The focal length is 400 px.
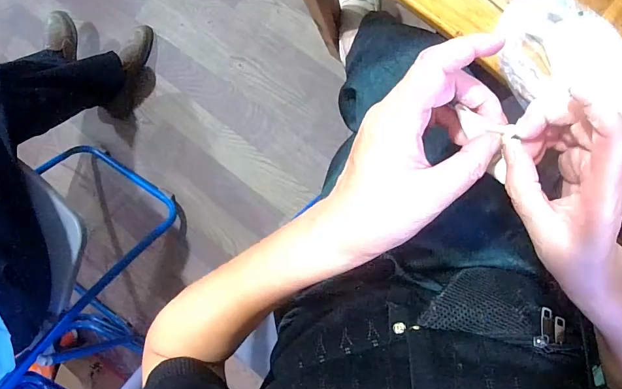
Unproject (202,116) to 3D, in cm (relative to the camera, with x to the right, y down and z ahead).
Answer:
(-29.4, -21.6, 104.8)

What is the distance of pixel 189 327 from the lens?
0.299 metres

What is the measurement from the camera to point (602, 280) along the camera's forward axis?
0.202 meters

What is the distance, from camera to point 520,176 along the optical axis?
0.204 metres

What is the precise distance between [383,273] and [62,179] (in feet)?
3.778

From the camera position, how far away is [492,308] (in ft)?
1.034

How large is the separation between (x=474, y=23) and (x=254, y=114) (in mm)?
764

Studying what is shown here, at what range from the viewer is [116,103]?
1066 mm

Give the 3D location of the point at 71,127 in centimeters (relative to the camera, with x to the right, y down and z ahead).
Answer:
(-77.5, -24.9, 112.6)

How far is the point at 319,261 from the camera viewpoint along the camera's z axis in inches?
9.74

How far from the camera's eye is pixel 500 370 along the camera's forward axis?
0.252 meters

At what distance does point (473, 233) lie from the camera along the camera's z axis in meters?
0.365

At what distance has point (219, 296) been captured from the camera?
29.0 cm

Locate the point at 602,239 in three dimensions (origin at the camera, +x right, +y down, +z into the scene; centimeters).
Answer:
(16.3, 1.9, 18.2)
